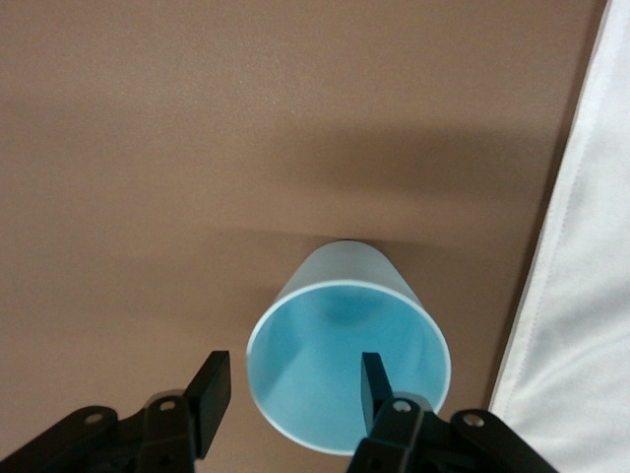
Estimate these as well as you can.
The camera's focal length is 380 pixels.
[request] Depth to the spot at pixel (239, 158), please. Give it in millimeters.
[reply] Its depth is about 205 millimeters.
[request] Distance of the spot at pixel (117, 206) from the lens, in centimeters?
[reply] I'd say 22 centimeters.
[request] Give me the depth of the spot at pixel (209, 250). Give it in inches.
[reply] It's roughly 9 inches from the lens.
